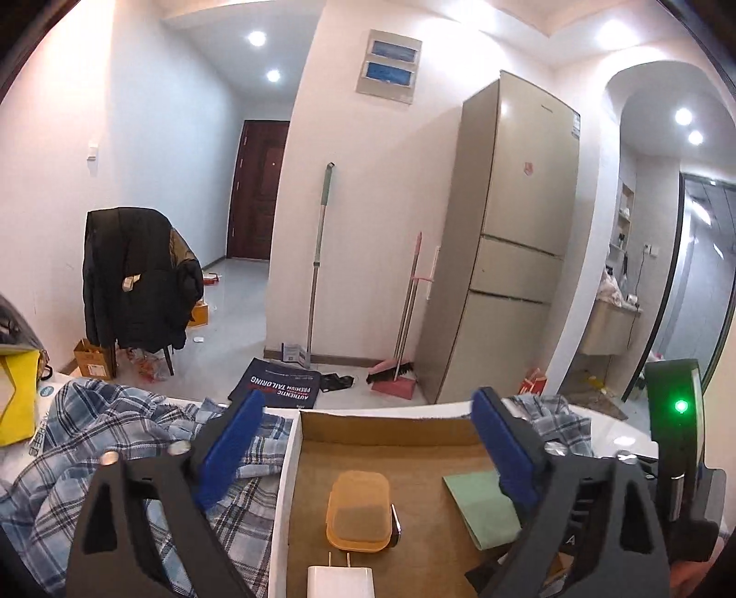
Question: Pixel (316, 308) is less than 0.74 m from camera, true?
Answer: no

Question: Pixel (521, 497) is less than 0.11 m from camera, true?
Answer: yes

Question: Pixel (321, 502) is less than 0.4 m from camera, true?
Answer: yes

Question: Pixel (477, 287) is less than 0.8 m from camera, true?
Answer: no

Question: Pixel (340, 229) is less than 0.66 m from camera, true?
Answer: no

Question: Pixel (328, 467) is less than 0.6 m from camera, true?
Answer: yes

